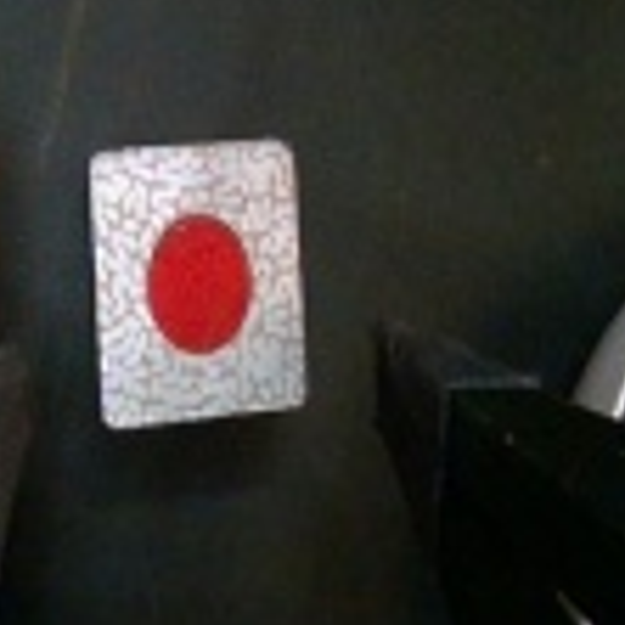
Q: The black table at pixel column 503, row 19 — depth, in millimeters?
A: Looks like 198 mm.
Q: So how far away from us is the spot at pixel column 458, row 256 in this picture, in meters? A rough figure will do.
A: 0.19 m.
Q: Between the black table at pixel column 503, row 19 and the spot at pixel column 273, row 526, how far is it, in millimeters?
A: I'd say 95 mm.
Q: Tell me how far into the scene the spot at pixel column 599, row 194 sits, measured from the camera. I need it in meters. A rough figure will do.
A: Depth: 0.20 m.
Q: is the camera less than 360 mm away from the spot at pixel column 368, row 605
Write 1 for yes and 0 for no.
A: 1
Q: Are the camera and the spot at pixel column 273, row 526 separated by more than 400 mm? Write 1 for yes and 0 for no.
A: 0
